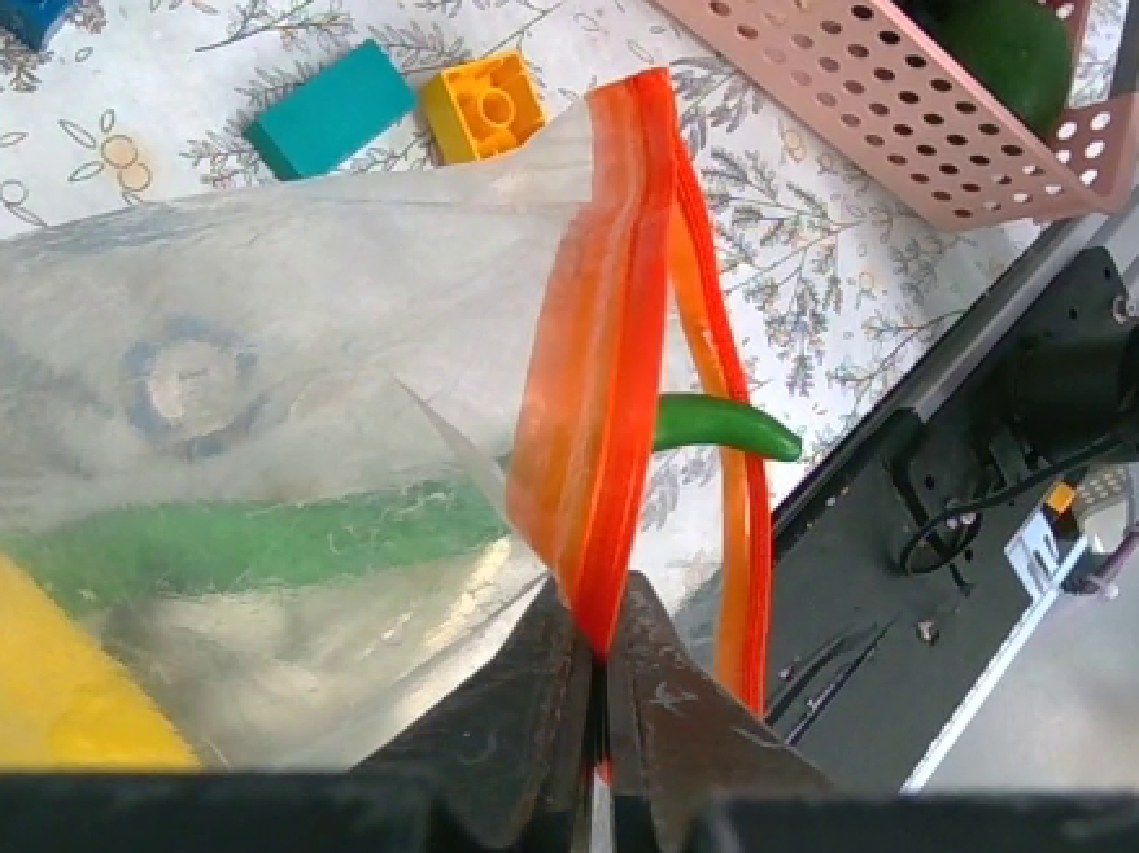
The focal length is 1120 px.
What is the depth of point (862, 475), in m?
0.473
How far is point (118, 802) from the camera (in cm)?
3.3
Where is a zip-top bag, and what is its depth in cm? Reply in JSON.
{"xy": [29, 364], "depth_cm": 29.5}
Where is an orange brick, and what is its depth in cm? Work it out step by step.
Position in the image: (483, 107)
Endpoints: (427, 126), (535, 91)
Apparent size = √((535 - 427)² + (126 - 91)²) = 114 px
Real size ≈ 3.9 cm
Distance = focal length · real size / apparent size = 1120 · 3.9 / 114 = 38.3 cm
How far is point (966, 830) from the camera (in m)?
0.033
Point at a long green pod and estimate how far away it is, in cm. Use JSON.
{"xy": [265, 537], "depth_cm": 30.6}
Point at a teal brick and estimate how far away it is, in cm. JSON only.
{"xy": [325, 107], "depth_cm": 34.1}
